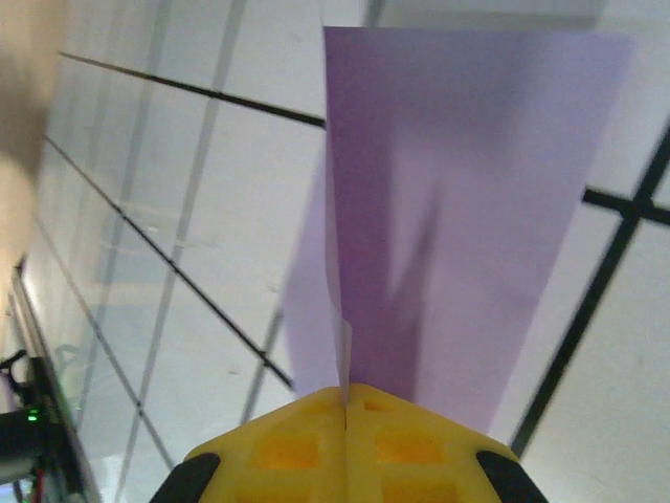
the spot at pixel column 621, row 165 distance to camera - 9.2 centimetres.
the spot at pixel column 570, row 257 distance to camera - 9.8 centimetres.
the spot at pixel column 561, row 412 distance to camera - 9.8 centimetres.
the spot at pixel column 648, row 356 distance to camera - 8.7 centimetres.
the spot at pixel column 295, row 199 distance to camera - 17.0 centimetres.
the spot at pixel column 576, row 211 distance to camera - 9.8 centimetres.
the spot at pixel column 107, row 450 camera range - 30.3 centimetres.
the spot at pixel column 621, row 165 to the spot at pixel column 648, row 356 dist - 4.2 centimetres.
